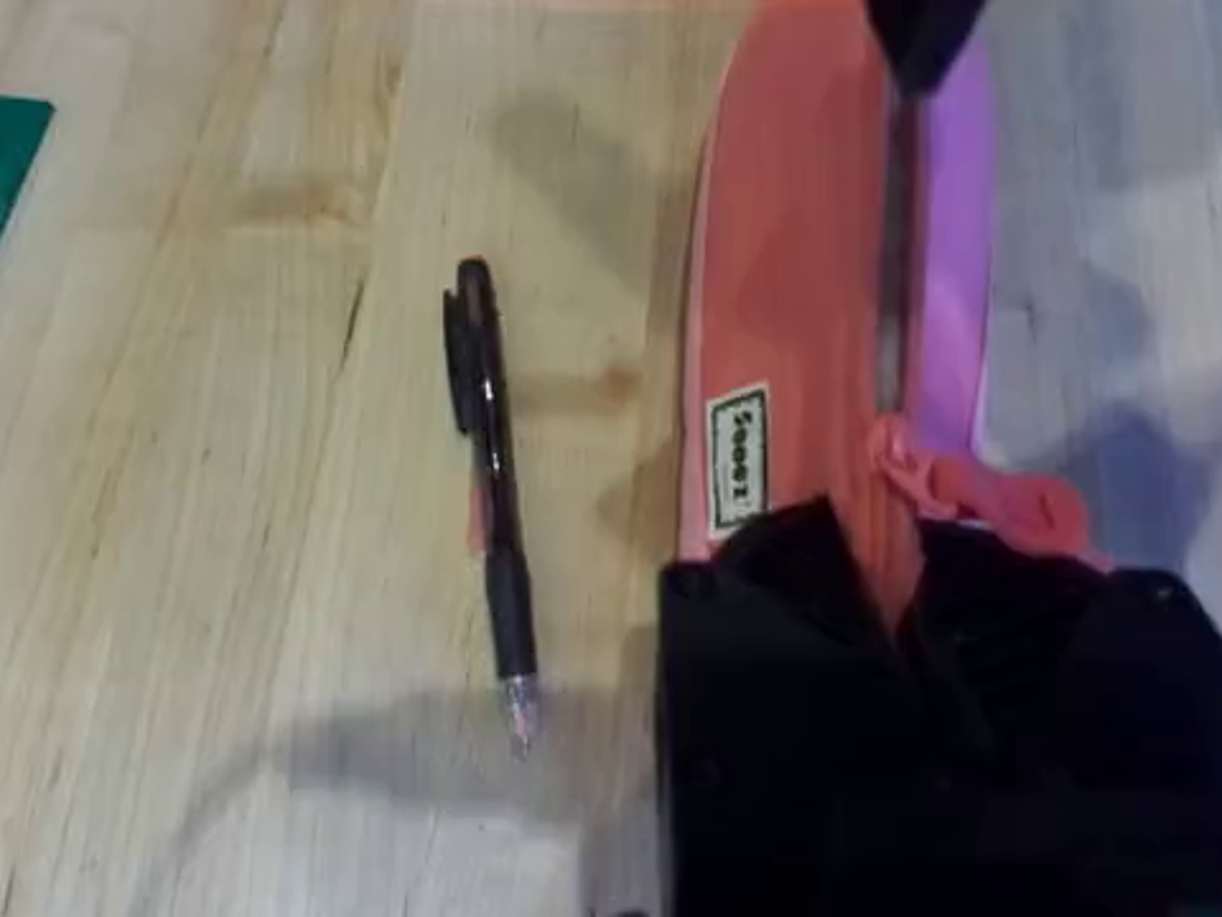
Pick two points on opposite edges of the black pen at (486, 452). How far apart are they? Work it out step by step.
Real size ≈ 14.5 cm
Endpoints: (463, 261), (522, 751)
Apparent size = √((522 − 463)² + (751 − 261)²) = 494 px
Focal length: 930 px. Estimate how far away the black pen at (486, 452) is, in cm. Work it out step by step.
Distance from the camera = focal length × real size / apparent size = 930 × 14.5 / 494 = 27.3 cm
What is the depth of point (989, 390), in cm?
28.4
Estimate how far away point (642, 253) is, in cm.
29.7
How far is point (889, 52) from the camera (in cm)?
17.3
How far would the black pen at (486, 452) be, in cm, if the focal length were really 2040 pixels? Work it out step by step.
Distance from the camera = focal length × real size / apparent size = 2040 × 14.5 / 494 = 59.9 cm
